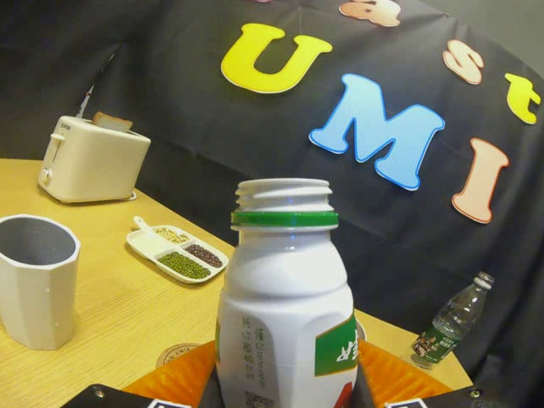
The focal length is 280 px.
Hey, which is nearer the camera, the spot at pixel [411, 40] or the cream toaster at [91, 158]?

That would be the cream toaster at [91, 158].

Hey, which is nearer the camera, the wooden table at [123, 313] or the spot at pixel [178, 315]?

That would be the wooden table at [123, 313].

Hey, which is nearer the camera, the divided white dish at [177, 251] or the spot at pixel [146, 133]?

That would be the divided white dish at [177, 251].

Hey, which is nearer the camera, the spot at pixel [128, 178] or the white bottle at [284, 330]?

That would be the white bottle at [284, 330].

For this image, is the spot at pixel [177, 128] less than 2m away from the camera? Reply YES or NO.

YES.

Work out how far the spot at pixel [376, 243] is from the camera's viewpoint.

Looks like 0.681m.

